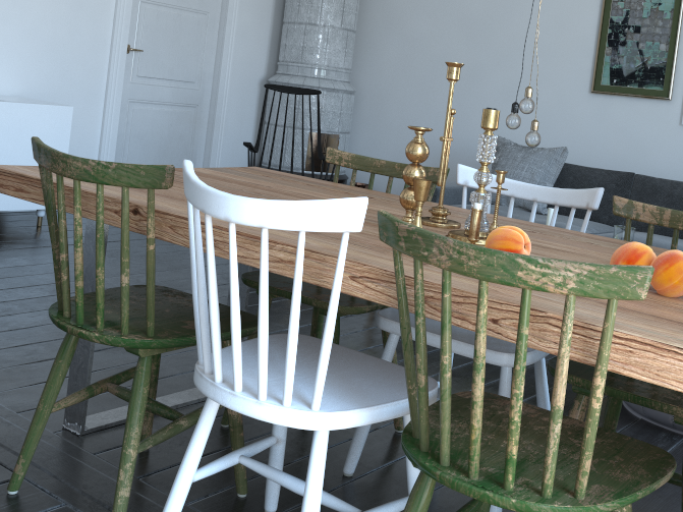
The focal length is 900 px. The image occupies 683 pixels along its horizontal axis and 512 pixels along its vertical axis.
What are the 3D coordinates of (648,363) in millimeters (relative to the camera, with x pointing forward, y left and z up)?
(1316, -441, -153)

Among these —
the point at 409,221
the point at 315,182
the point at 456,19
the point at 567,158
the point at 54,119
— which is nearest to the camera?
the point at 409,221

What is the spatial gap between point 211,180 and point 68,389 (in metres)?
0.69

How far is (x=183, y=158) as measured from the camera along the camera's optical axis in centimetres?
687

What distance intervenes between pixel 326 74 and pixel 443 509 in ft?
16.6

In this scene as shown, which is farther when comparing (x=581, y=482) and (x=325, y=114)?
(x=325, y=114)

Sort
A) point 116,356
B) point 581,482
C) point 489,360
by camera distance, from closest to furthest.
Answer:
1. point 581,482
2. point 489,360
3. point 116,356

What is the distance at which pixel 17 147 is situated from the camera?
5.04 meters

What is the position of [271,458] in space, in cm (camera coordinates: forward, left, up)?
(218, 16, -46)

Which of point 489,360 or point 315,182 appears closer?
point 489,360

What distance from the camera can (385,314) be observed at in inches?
95.9

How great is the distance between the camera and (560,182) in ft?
19.5

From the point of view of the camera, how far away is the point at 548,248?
2087 millimetres

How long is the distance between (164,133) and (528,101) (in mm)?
3323

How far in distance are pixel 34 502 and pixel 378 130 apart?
5464 mm

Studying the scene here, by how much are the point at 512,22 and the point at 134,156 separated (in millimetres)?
2949

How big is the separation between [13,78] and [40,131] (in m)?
0.64

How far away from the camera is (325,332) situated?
1.62 meters

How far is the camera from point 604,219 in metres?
5.75

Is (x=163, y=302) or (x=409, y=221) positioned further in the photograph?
(x=163, y=302)

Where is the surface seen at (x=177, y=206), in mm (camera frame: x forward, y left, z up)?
(2019, 367, 112)

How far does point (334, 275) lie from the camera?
1.65 meters

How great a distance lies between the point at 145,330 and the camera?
2023 millimetres
